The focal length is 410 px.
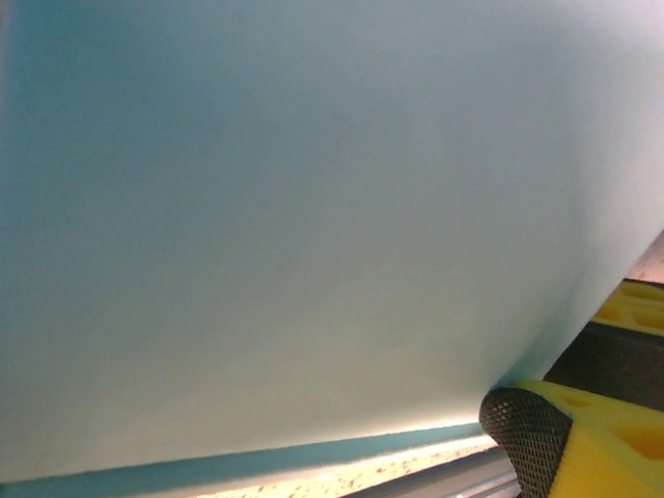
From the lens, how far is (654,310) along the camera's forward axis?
4.03 inches

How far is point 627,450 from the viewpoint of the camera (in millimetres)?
61

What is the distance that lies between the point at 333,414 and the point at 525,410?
4.0cm

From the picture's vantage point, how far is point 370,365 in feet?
0.257

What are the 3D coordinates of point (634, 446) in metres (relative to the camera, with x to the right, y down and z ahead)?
(0.053, 0.035, 0.070)

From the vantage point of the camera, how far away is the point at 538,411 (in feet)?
0.256

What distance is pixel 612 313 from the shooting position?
0.332 feet

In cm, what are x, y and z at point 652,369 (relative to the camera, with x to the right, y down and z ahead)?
(6.9, 2.6, 8.6)

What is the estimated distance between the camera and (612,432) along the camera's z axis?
0.221ft

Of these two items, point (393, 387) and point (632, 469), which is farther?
point (393, 387)

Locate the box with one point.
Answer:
[312, 208]

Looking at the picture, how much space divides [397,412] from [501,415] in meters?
0.026

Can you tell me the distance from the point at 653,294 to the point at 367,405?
0.299 feet

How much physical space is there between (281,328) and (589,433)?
53mm

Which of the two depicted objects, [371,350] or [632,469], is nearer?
[632,469]

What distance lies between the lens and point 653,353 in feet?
0.281

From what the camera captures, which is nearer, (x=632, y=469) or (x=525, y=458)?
(x=632, y=469)

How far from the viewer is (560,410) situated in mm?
72
